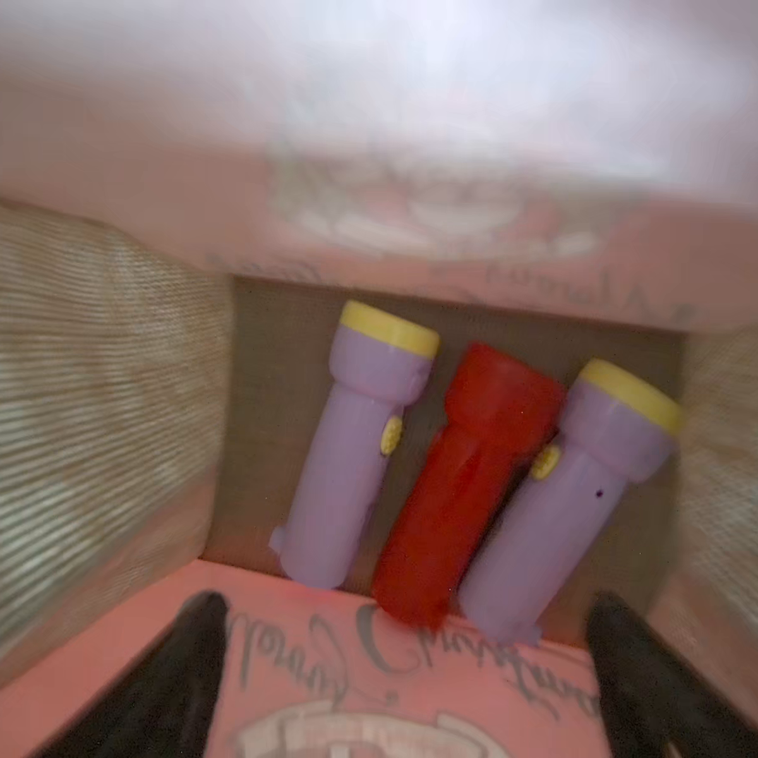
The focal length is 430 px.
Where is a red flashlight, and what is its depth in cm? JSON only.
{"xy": [502, 401], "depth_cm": 17.1}
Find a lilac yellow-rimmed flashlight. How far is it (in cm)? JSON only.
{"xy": [384, 348], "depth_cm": 17.7}
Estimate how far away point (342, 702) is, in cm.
15.2
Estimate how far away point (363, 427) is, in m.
0.19
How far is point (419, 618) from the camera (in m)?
0.19
